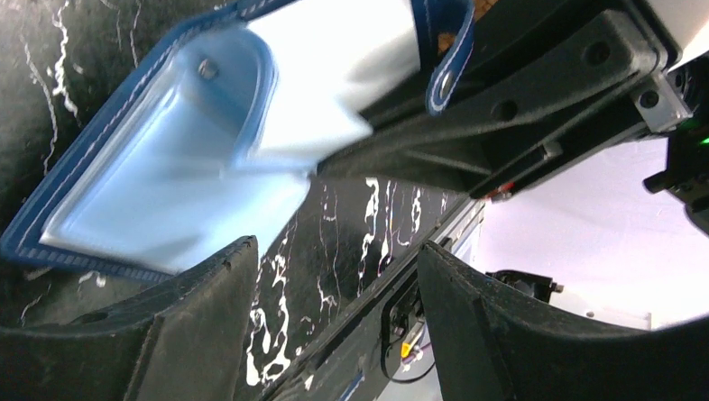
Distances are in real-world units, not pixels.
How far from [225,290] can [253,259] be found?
3.3cm

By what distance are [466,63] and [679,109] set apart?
7.3cm

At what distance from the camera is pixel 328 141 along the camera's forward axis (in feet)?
0.506

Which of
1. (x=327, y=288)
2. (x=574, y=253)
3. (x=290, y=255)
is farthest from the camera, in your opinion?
(x=574, y=253)

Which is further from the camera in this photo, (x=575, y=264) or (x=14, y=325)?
(x=575, y=264)

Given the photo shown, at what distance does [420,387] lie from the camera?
60.1 centimetres

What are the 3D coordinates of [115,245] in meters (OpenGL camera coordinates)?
(-0.085, -0.016, -0.135)

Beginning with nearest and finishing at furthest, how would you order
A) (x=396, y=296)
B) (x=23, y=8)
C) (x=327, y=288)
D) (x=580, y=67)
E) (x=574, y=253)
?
(x=23, y=8), (x=580, y=67), (x=327, y=288), (x=396, y=296), (x=574, y=253)

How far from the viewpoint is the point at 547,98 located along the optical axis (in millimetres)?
138

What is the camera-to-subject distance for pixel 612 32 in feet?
0.409

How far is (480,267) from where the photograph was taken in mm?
767

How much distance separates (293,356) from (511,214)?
539 millimetres

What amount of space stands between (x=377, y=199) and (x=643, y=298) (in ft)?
1.781

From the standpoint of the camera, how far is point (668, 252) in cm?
58.7

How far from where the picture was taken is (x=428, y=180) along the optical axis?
0.642ft

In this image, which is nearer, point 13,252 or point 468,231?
point 13,252

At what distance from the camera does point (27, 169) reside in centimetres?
11.8

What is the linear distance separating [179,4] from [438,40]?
4.14 inches

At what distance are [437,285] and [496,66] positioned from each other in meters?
0.093

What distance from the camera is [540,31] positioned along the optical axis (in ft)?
0.478

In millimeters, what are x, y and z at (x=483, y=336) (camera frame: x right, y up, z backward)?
(27, -28, -82)

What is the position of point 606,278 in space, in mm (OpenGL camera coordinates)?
(412, -128, -645)

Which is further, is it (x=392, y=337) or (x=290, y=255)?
(x=392, y=337)
